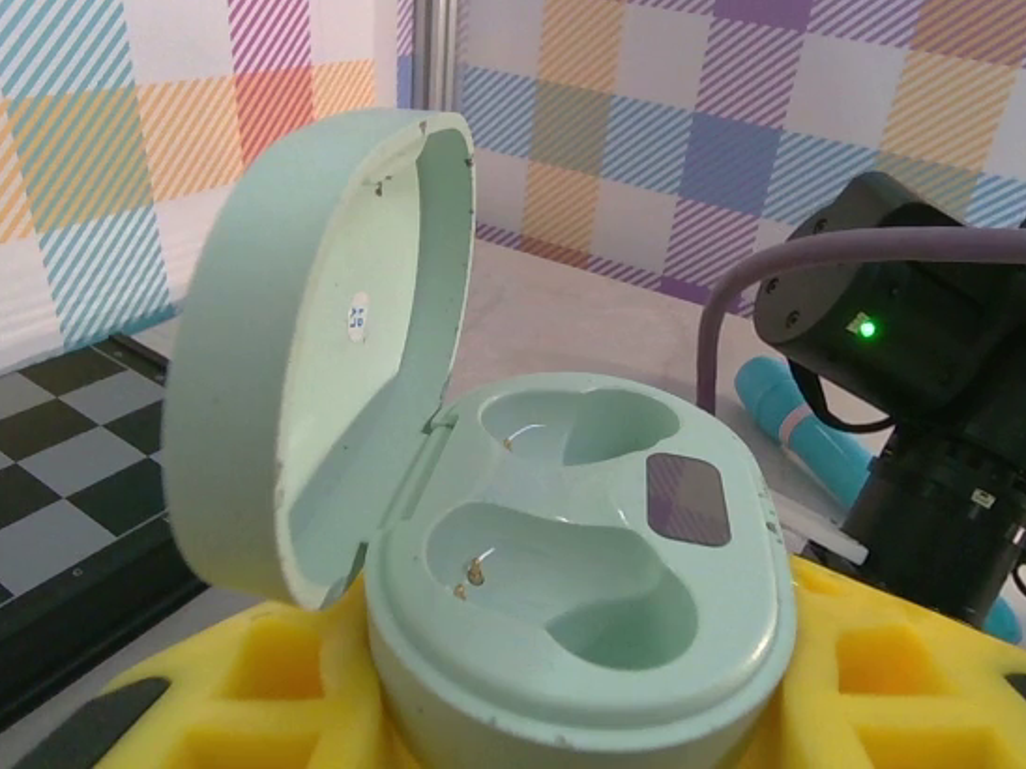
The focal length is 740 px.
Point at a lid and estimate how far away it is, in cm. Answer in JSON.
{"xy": [315, 461], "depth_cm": 7.6}
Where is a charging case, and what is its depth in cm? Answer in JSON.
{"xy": [560, 536], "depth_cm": 7.2}
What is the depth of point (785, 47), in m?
0.667
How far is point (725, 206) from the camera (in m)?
0.744
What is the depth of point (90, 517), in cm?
32.3
